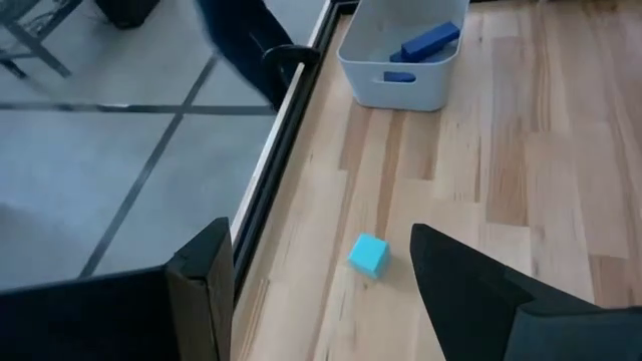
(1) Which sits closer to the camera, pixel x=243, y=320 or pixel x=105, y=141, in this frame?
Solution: Pixel x=243, y=320.
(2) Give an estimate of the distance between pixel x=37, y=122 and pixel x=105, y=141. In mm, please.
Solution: Approximately 834 millimeters.
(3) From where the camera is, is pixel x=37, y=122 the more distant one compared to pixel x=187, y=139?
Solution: Yes.
